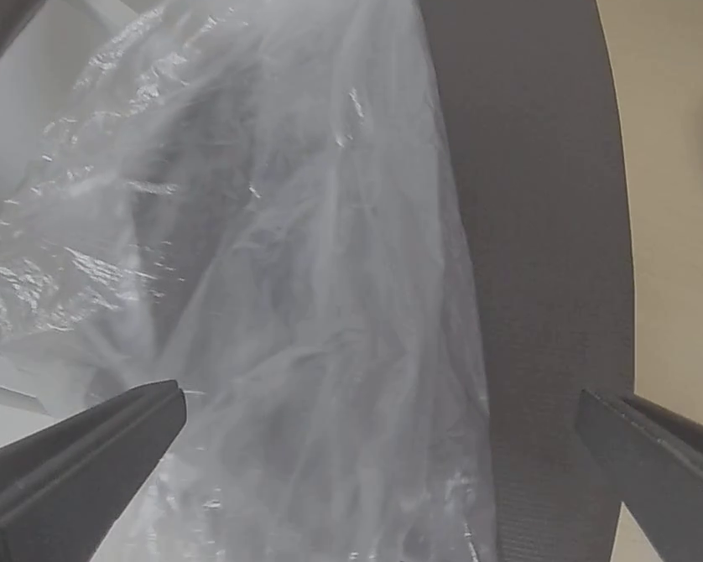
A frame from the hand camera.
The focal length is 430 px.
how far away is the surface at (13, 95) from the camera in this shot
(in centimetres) 40.3 centimetres.
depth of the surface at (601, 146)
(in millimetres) 146 millimetres.
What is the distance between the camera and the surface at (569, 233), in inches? 5.6 inches.
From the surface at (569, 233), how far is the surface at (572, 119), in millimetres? 50 millimetres.
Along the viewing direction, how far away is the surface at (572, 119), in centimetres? 15.3 centimetres.
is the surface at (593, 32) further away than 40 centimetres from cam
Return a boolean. False
